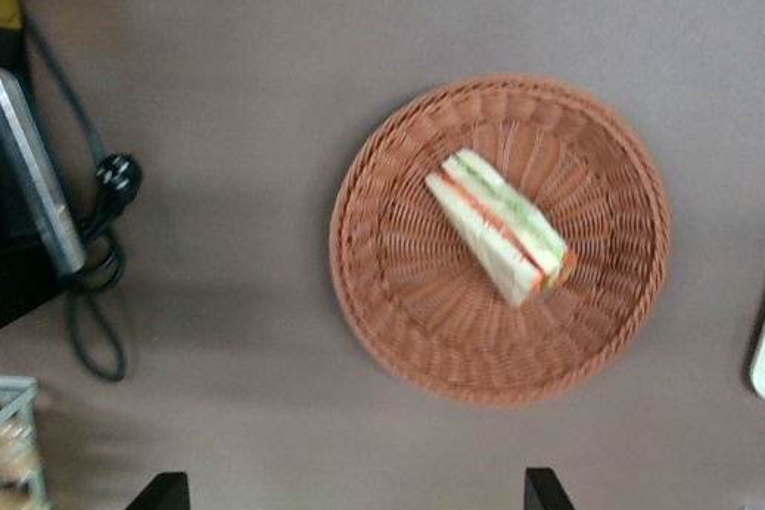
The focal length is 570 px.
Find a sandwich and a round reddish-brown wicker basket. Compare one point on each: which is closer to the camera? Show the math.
Sandwich: at (498, 226), depth ≈ 44.6 cm
Round reddish-brown wicker basket: at (398, 326), depth ≈ 54.5 cm
Depths: 44.6 < 54.5
Closer to the camera: sandwich
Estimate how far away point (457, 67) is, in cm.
49.5
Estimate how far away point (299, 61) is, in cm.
49.0
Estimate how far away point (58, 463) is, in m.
0.618
